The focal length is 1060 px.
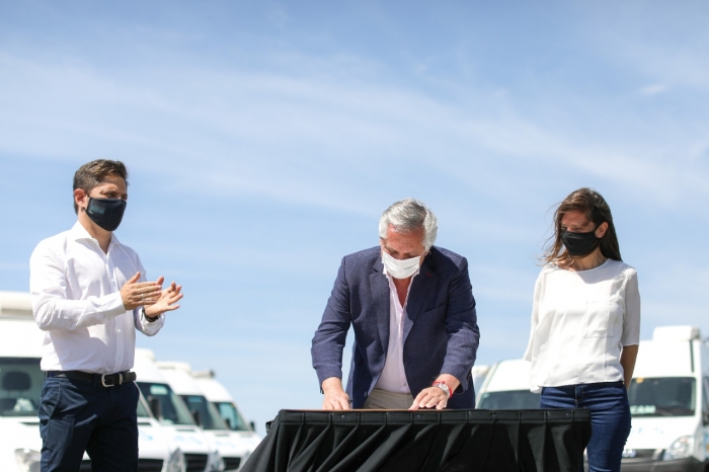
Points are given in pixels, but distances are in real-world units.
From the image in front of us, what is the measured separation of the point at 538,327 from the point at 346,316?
1.04 meters

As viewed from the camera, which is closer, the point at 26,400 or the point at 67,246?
the point at 67,246

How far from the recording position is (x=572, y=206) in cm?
552

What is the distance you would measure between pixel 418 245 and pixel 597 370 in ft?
3.83

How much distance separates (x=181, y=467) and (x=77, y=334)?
6.52 metres

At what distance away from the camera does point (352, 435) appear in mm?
4102

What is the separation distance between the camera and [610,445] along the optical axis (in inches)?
207

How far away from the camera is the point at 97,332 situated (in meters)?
5.38

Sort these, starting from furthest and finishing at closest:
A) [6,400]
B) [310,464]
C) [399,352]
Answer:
[6,400] → [399,352] → [310,464]

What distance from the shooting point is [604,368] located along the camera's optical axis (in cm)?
532

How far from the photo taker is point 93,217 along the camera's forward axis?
5.48 m

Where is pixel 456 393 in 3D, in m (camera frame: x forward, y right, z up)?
(5.20, 0.50, -0.77)

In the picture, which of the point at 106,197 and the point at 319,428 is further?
the point at 106,197

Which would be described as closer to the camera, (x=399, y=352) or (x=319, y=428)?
(x=319, y=428)

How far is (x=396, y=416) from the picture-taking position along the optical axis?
13.5ft

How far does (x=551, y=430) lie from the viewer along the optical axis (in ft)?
13.6

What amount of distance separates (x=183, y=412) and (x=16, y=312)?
3.80 meters

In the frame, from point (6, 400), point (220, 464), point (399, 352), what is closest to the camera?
point (399, 352)

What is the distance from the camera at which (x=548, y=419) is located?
4160 mm

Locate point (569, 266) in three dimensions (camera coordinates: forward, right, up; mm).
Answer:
(5602, 1139, -163)

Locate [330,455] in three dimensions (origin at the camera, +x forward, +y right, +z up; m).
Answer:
(4.08, -0.09, -0.85)

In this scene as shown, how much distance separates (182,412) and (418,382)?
34.0 ft

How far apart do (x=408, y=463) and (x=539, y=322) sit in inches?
66.4
